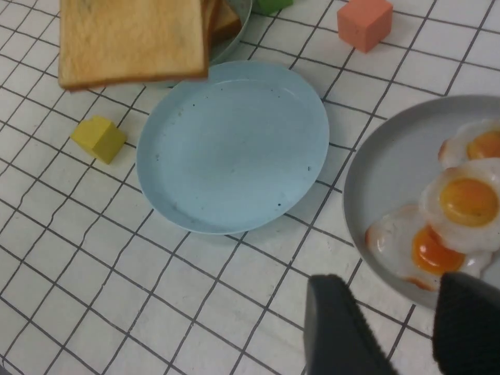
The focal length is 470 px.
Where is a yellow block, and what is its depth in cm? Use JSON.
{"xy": [97, 134], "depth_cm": 48.3}
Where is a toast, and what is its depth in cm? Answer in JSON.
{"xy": [131, 40], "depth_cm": 34.4}
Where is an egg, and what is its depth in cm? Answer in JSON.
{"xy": [488, 138], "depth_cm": 37.7}
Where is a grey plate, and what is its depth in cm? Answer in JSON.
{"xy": [395, 165], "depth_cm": 40.2}
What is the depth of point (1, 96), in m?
0.613
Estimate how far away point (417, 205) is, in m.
0.377
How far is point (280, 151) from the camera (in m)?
0.444
